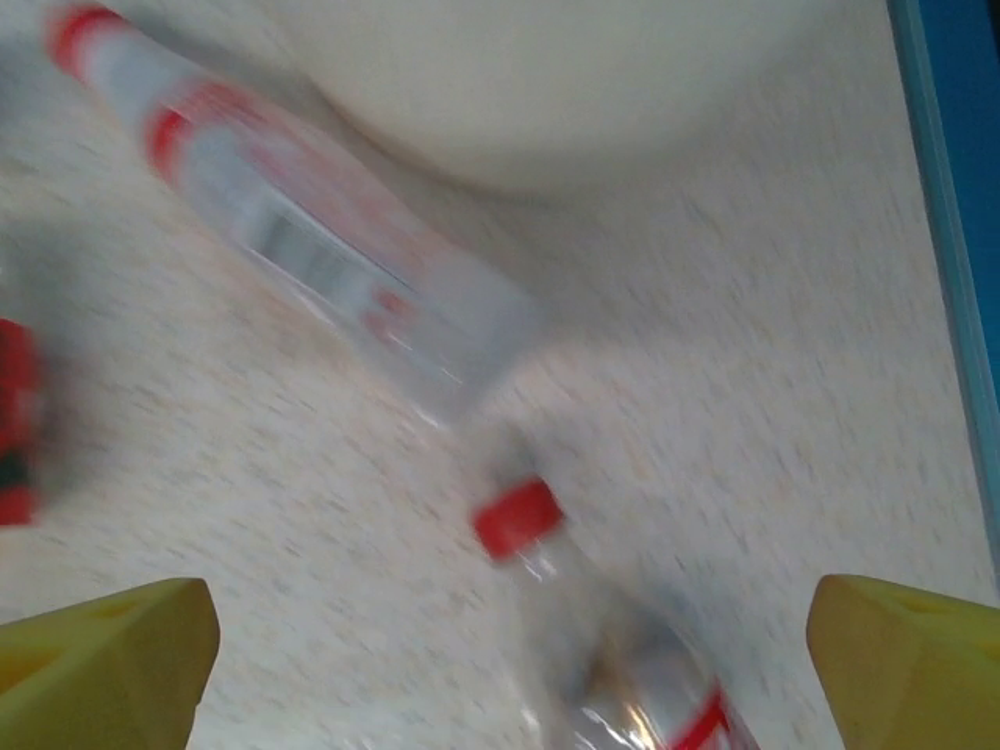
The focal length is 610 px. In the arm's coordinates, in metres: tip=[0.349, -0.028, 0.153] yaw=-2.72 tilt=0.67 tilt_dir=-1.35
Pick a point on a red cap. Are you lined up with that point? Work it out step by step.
Red cap: at (522, 516)
Where the gripper would land if it went straight down: (450, 546)
Gap right in the picture ≈ 0.023 m
Gap up in the picture ≈ 0.012 m
Picture right, in the arm's axes = (cos(yaw), sin(yaw)) = (cos(-2.72), sin(-2.72)) = (-0.912, -0.409)
Picture up, in the arm's axes = (-sin(yaw), cos(yaw)) = (0.409, -0.912)
Move = gap right × picture right + gap up × picture up = 0.023 × (-0.912, -0.409) + 0.012 × (0.409, -0.912) = (-0.016, -0.020) m
Target = tip + move = (0.349, -0.028) + (-0.016, -0.020) = (0.333, -0.048) m
Distance to move = √((-0.016)² + (-0.020)²) = 0.026 m
Lined up (within 0.02 m)? 0.026 ≥ 0.02, so no
